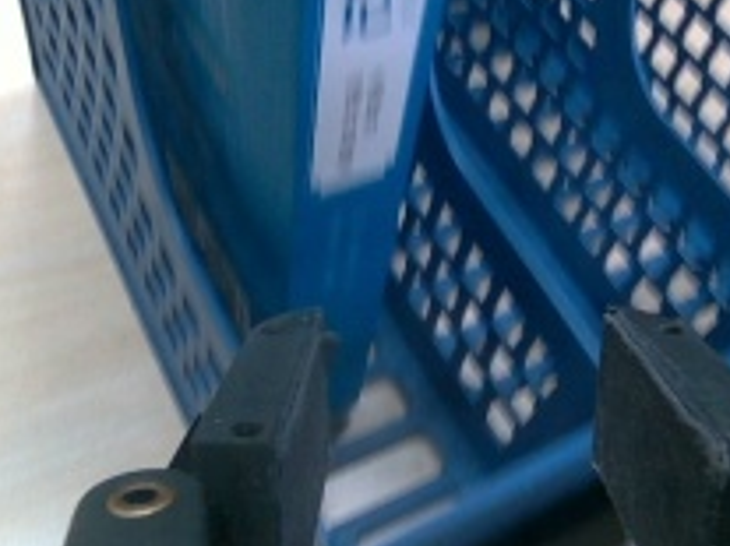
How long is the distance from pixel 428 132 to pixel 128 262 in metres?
0.110

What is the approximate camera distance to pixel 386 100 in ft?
0.473

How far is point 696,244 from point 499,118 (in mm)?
108

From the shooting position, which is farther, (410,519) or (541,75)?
(541,75)

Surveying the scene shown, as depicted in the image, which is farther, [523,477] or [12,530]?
[12,530]

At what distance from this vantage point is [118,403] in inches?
9.98

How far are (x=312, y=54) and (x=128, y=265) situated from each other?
0.155m

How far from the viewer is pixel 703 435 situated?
2.82 inches

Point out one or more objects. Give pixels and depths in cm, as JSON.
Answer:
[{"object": "rack", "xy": [629, 199], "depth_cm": 28.0}]

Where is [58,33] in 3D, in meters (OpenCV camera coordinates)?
(-0.098, -0.077, 0.253)

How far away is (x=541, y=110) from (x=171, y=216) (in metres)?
0.174

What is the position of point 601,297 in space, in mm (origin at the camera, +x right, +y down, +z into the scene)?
(94, 10, 302)

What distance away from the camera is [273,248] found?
0.565 feet

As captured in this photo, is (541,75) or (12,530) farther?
(541,75)

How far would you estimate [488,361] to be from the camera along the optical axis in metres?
0.235

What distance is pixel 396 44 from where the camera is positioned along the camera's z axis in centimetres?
13.5

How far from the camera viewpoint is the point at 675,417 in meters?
0.077

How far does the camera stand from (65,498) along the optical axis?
0.232 metres
